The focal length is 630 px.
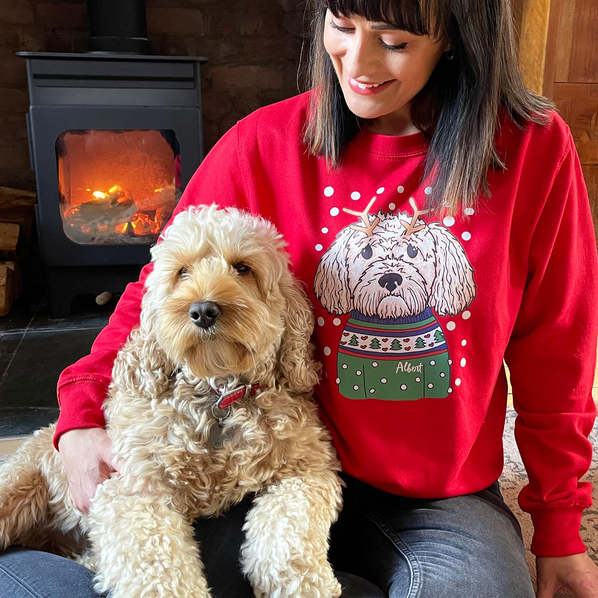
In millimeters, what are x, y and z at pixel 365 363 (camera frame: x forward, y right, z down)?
(1120, 119, 115)

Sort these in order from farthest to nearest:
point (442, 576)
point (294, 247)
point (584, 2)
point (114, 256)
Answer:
point (114, 256), point (584, 2), point (294, 247), point (442, 576)

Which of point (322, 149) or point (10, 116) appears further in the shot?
point (10, 116)

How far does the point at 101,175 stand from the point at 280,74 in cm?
108

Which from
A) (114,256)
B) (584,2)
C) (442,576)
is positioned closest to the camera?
(442,576)

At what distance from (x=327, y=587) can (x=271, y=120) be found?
859mm

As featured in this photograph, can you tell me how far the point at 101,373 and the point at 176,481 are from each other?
1.03 feet

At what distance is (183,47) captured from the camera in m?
3.16

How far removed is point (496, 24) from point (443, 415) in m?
0.68

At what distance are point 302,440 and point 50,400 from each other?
1.50m

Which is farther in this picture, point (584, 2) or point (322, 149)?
point (584, 2)

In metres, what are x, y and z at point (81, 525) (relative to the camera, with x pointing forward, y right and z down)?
(1.21, -0.42, 0.44)

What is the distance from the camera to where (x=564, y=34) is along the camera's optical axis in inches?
96.3

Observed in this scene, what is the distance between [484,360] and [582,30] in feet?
6.25

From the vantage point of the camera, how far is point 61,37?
3.03 m

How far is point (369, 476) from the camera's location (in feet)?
3.84

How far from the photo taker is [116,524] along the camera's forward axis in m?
0.99

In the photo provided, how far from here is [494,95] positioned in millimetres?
1093

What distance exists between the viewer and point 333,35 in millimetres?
1045

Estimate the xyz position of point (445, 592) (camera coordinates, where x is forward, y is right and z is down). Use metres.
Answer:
(1.00, 0.24, 0.47)

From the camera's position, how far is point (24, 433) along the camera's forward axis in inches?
82.0

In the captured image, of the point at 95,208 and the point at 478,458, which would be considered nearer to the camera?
the point at 478,458

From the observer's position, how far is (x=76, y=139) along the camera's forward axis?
9.35 feet
